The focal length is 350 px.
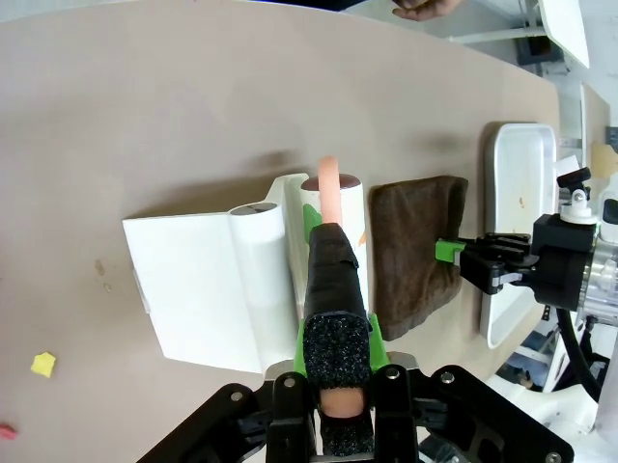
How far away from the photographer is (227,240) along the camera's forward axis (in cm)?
17.4

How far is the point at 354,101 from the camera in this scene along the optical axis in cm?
28.7

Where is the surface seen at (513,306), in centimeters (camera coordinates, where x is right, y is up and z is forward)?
(39.2, -11.3, 61.4)

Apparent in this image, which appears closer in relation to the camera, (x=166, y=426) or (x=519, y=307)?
(x=166, y=426)

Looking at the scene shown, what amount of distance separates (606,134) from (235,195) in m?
2.878

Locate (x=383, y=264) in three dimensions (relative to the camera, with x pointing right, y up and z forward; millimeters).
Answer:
(66, -15, 336)

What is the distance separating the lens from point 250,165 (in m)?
0.243

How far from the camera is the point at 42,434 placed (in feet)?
0.577

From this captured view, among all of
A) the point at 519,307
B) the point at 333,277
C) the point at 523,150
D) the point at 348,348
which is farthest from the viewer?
the point at 519,307

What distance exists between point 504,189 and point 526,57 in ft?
10.631

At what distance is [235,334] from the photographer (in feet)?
0.637

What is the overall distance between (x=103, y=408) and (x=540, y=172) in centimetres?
77.2

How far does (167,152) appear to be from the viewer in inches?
8.11

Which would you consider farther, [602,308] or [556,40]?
[556,40]

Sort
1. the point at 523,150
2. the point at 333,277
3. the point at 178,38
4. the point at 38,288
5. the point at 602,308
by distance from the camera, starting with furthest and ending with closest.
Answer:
the point at 523,150
the point at 602,308
the point at 178,38
the point at 38,288
the point at 333,277

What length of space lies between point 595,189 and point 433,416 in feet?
7.606

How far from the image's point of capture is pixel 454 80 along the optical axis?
0.369 meters

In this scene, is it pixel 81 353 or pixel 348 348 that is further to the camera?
pixel 81 353

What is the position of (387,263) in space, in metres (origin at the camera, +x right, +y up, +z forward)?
(0.070, -0.014, 0.337)

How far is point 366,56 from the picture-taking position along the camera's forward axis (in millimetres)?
284

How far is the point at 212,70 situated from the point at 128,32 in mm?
66

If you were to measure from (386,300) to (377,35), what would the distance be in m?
0.264

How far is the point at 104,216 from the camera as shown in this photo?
0.190 m
